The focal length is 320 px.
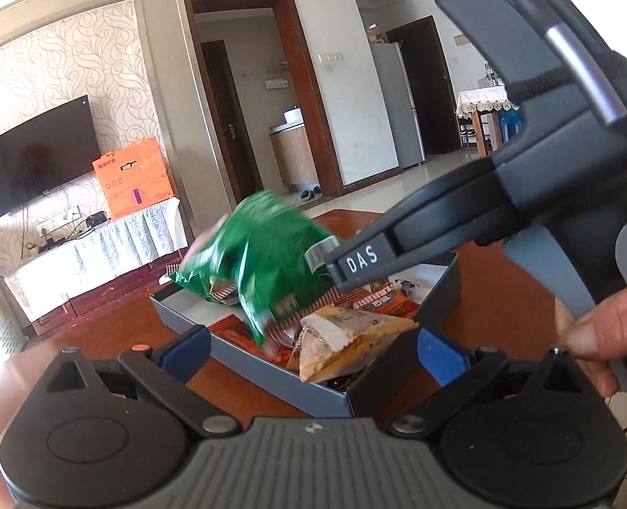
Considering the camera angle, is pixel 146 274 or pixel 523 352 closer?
pixel 523 352

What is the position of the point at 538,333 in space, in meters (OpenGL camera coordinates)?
(0.171, -0.060, -0.196)

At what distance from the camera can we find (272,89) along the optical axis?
3.569 meters

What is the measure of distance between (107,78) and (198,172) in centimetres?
104.0

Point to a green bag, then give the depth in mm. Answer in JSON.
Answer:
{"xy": [269, 259], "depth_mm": 192}

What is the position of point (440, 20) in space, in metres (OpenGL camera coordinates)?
(1.769, 3.280, -3.352)

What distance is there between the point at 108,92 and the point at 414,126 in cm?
303.7

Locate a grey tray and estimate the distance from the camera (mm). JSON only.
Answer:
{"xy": [272, 377], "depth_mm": 190}

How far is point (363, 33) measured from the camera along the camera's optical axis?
273.5cm

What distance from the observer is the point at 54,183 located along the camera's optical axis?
1.581 meters

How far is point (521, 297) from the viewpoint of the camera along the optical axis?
0.795 feet

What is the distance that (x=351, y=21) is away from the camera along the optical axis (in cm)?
264.5

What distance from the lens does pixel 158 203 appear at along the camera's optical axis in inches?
66.21

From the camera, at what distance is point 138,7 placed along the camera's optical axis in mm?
1615

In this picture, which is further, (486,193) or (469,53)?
(469,53)

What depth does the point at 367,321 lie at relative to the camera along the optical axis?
16.6 cm

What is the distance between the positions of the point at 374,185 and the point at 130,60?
7.874ft

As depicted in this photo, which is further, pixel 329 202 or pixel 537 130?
pixel 329 202

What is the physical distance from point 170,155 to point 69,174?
0.753m
